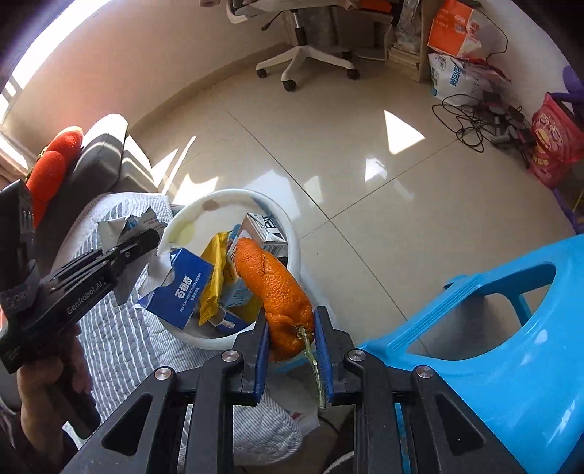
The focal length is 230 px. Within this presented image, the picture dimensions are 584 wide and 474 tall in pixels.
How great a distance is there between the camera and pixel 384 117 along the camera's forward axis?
0.672 metres

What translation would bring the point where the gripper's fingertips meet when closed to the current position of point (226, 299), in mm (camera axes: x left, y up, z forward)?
(79, -14, 122)

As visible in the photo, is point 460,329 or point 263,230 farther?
point 460,329

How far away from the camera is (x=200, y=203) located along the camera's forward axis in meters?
0.270

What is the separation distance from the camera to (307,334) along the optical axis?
103mm

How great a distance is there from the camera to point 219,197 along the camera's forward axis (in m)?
0.269

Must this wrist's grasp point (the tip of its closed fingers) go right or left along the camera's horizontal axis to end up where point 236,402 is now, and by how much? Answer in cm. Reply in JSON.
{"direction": "left", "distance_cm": 2.1}

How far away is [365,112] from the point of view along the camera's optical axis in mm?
700

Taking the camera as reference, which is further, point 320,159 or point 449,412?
point 320,159

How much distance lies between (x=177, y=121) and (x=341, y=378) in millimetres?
1426

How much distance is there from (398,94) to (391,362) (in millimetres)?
1015

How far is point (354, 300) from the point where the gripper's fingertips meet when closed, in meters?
0.386

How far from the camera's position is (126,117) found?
970 millimetres

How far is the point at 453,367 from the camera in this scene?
0.140 meters

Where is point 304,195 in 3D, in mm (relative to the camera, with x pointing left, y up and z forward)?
(-31, 168, 610)

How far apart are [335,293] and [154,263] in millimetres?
379

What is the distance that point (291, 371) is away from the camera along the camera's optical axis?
446 millimetres

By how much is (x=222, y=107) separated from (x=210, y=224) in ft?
3.218

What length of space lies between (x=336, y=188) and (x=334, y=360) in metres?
0.578

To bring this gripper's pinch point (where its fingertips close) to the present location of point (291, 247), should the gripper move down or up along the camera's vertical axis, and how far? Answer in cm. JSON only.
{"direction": "up", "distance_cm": 4.5}

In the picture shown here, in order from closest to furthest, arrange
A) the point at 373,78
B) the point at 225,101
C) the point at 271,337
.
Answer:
the point at 271,337 < the point at 373,78 < the point at 225,101

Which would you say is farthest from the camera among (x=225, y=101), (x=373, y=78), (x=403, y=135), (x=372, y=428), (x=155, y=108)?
(x=155, y=108)

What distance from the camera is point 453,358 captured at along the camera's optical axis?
37.3 centimetres

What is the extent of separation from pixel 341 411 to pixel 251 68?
1.757m

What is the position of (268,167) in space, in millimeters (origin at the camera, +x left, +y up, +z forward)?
(81, 287, 681)

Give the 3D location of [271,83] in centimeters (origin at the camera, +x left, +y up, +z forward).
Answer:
(11.5, 91.0, 92.3)
